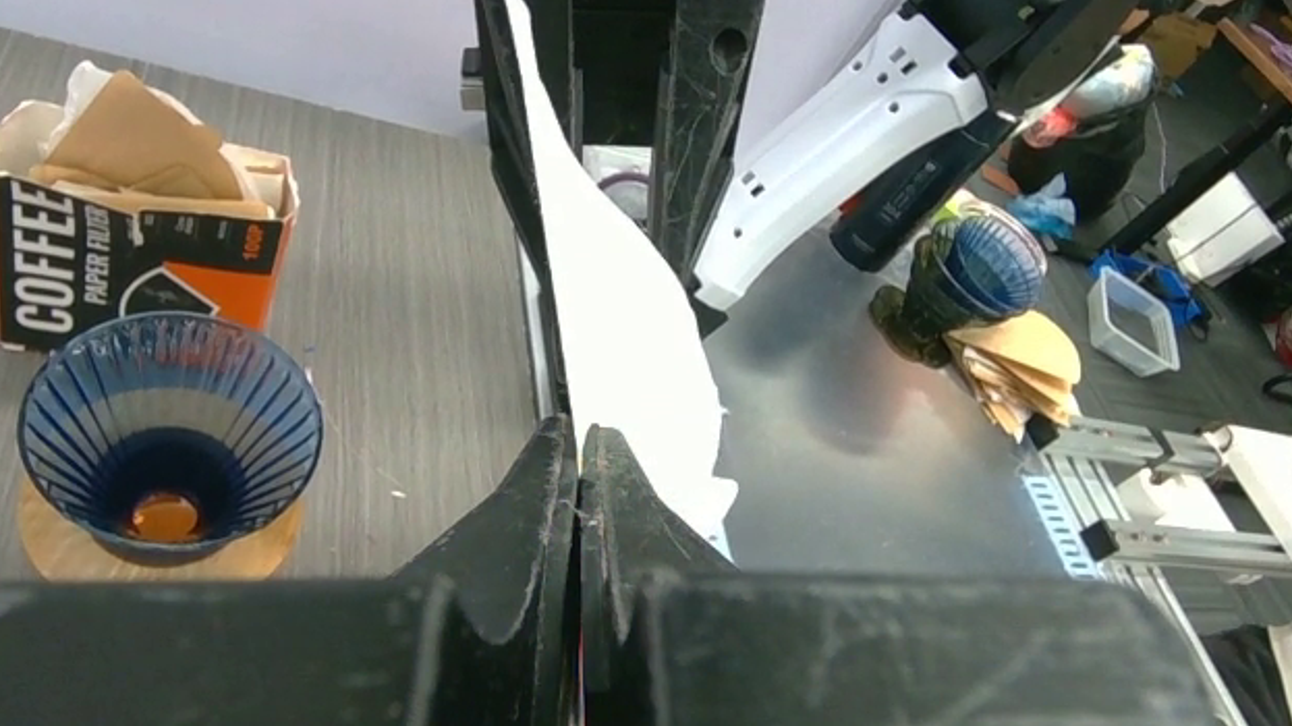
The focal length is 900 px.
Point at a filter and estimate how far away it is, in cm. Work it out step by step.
Position in the image: (173, 411)
Endpoints: (116, 322), (226, 543)
Size in pixels = √((226 − 116)² + (543 − 322)²) = 247 px
Physical size ≈ 9.2 cm
Depth = focal length × physical size ÷ size in pixels = 900 × 9.2 ÷ 247 = 33.5 cm
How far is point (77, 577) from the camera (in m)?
0.307
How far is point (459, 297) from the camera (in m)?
0.666
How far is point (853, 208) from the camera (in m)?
0.899
